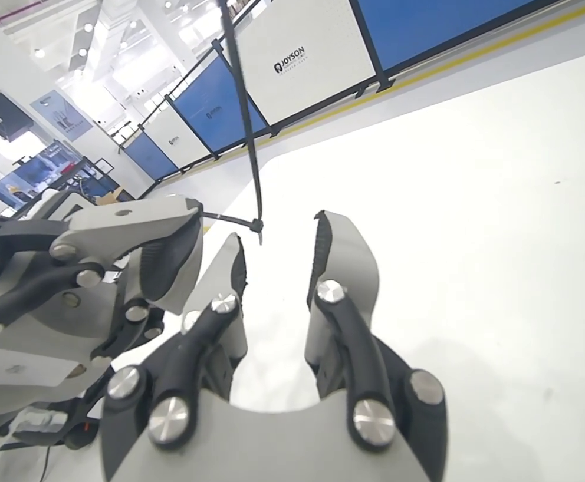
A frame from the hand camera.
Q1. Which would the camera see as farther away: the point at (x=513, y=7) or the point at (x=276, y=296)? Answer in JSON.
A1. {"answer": "point at (x=513, y=7)"}

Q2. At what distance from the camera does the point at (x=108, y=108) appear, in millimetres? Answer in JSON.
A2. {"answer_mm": 4980}

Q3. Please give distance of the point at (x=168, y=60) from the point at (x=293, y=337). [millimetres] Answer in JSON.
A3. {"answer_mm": 6989}

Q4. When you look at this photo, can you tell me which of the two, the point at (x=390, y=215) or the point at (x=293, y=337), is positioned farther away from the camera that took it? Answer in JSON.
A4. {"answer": "point at (x=390, y=215)"}

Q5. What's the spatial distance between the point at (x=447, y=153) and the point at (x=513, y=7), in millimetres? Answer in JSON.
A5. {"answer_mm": 2150}

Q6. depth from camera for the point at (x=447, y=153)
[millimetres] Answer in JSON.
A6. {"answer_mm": 335}

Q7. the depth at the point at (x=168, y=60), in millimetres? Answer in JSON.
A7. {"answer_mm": 5439}

